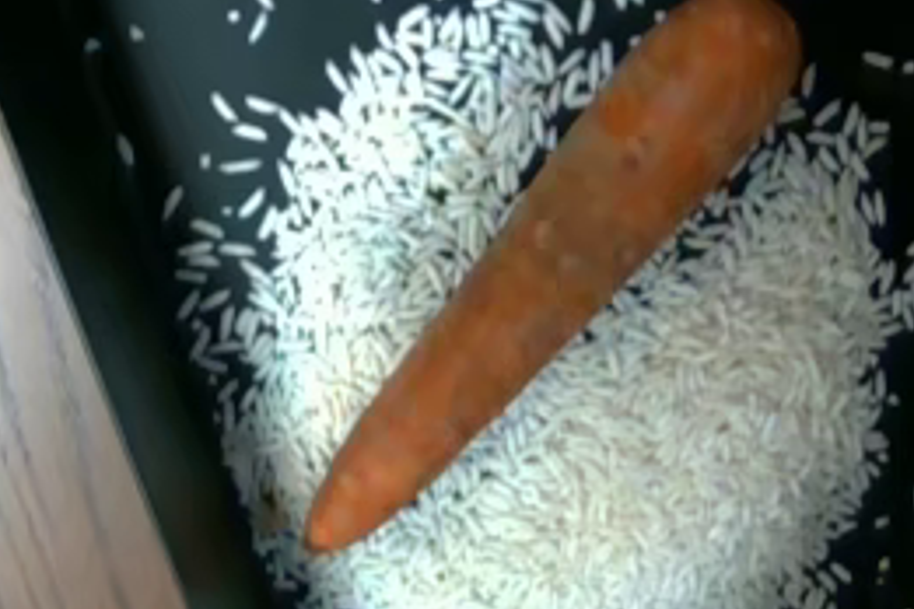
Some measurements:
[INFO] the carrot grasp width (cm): 2
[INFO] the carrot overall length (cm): 13
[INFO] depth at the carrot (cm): 19
